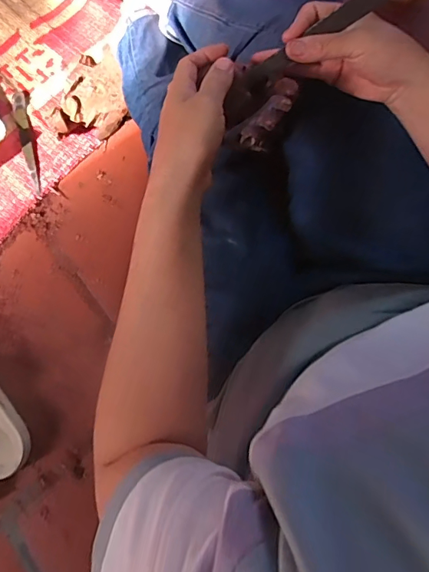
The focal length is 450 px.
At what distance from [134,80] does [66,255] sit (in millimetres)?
291

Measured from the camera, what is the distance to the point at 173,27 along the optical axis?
1.756 ft

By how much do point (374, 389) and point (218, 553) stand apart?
4.81 inches

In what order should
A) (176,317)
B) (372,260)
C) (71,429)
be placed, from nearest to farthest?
1. (176,317)
2. (372,260)
3. (71,429)

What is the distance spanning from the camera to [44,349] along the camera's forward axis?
2.188 ft

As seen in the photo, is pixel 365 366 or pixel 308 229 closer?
pixel 365 366

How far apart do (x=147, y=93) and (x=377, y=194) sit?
29.3 centimetres

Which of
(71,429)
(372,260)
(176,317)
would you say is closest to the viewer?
(176,317)

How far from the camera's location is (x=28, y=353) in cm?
66.4

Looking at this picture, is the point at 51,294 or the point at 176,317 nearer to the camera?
the point at 176,317

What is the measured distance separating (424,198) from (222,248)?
20.2cm

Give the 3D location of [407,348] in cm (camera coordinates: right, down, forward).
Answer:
(10.4, 2.8, 29.8)

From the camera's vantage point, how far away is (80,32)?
2.349 feet

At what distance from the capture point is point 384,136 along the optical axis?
0.485 m

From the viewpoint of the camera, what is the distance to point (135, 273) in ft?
1.092

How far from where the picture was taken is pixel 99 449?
33.8 cm

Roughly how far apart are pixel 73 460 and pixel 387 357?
1.639 ft

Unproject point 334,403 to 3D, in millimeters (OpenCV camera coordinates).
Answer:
(56, 54, 268)

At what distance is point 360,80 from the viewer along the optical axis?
388 mm

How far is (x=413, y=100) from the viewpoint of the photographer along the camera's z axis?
0.383m

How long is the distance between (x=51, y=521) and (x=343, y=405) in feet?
1.725

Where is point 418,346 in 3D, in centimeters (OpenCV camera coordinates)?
(11.0, 2.7, 29.7)

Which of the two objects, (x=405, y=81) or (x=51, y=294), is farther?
(x=51, y=294)
